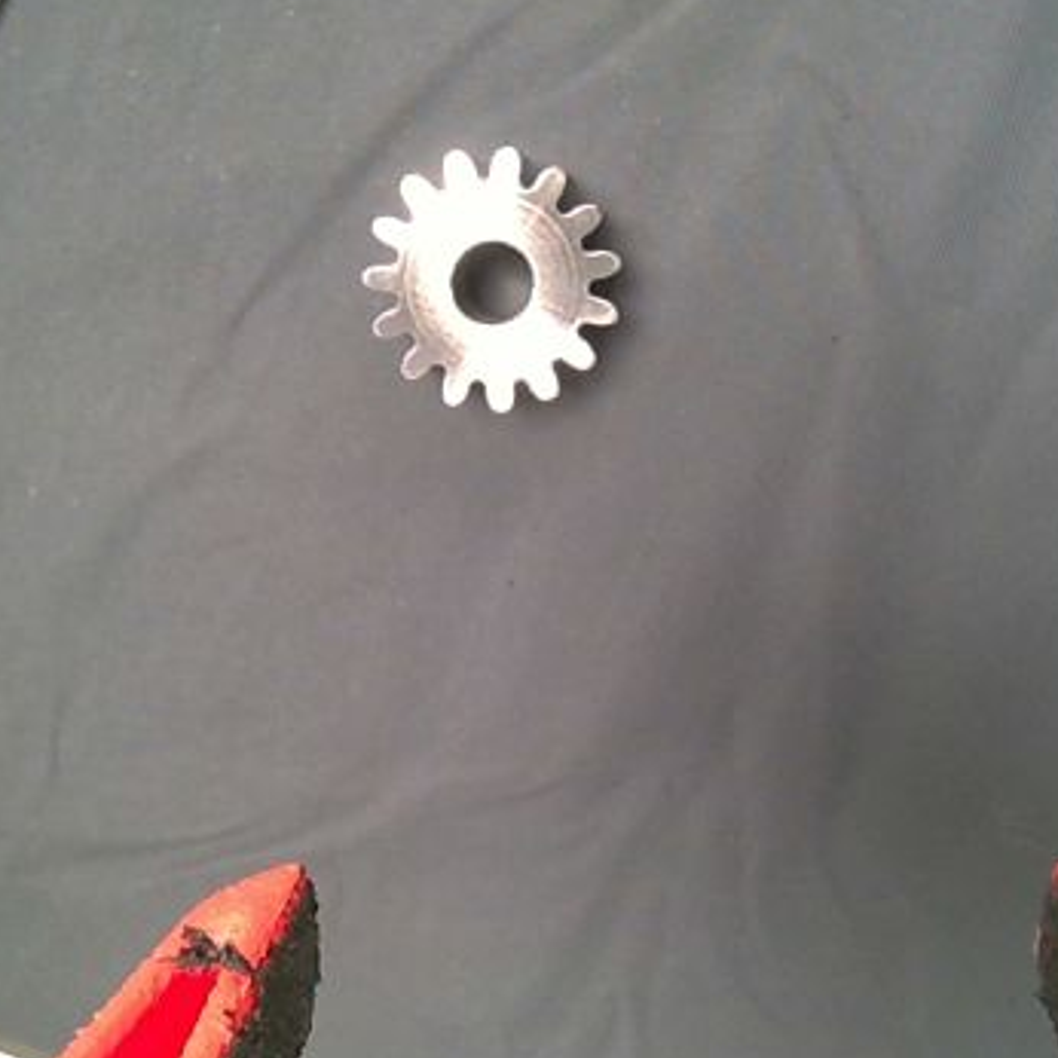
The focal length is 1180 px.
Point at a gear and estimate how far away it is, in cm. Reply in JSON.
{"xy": [463, 215], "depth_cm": 23.8}
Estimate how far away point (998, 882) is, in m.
0.292
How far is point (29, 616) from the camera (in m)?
0.281
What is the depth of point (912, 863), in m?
0.292
